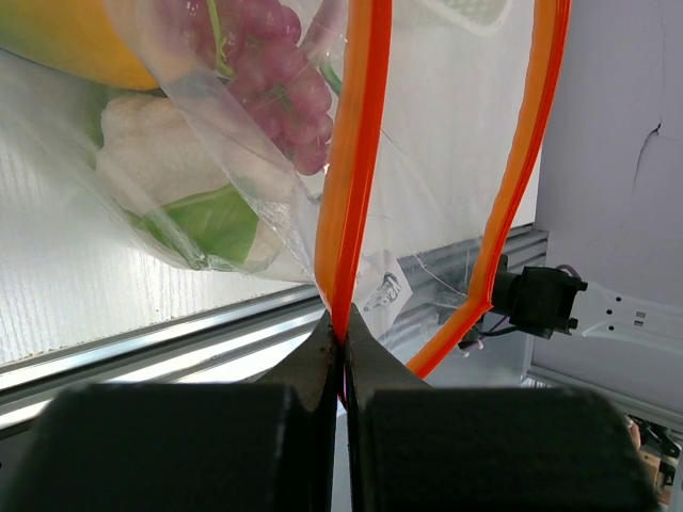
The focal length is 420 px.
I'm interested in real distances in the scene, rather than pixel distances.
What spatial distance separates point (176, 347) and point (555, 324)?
43.8 centimetres

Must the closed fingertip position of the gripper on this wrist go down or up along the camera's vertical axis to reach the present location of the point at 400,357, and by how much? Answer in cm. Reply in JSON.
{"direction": "down", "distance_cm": 10.7}

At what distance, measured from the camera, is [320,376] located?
84 millimetres

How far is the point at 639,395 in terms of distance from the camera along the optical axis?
2.500 feet

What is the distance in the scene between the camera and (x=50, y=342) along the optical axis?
23.9cm

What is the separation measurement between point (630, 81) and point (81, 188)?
844mm

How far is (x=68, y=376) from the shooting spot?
0.249 meters

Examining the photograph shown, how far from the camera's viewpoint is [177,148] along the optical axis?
19.9 cm

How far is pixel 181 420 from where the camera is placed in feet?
0.105

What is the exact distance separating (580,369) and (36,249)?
91.6 centimetres

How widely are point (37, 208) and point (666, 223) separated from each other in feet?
2.871

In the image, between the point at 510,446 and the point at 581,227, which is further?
the point at 581,227

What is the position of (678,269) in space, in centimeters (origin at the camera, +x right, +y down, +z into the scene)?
(58.5, 2.1, 70.7)

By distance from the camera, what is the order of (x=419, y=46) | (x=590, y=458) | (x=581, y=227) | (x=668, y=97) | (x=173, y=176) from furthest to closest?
(x=581, y=227), (x=668, y=97), (x=419, y=46), (x=173, y=176), (x=590, y=458)

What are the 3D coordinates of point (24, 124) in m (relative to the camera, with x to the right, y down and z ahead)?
(-0.162, -0.068, 0.212)

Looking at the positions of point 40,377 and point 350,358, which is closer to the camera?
point 350,358

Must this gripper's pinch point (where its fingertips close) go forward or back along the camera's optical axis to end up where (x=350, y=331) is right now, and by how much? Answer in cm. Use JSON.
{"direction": "back", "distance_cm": 3.5}

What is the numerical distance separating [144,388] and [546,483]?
32 millimetres

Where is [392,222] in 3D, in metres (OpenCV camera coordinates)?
(0.057, -0.039, 0.467)

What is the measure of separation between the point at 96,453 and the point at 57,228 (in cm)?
24.6

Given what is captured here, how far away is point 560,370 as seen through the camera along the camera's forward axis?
85.6cm

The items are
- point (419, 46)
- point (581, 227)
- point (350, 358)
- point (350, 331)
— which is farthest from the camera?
point (581, 227)

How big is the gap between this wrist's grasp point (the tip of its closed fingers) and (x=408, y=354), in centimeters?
40.0

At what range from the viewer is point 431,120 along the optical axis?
0.484m

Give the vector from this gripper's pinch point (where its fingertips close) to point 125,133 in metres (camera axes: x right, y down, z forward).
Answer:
(-0.101, -0.077, 0.050)

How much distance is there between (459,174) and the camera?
556 mm

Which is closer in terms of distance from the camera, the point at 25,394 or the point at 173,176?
the point at 173,176
